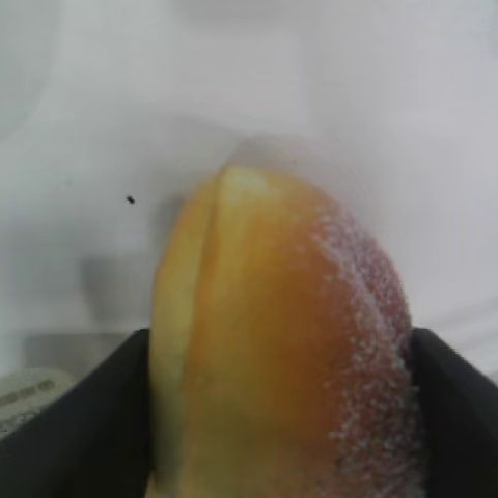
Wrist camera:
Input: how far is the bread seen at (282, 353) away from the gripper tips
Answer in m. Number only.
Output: 0.04
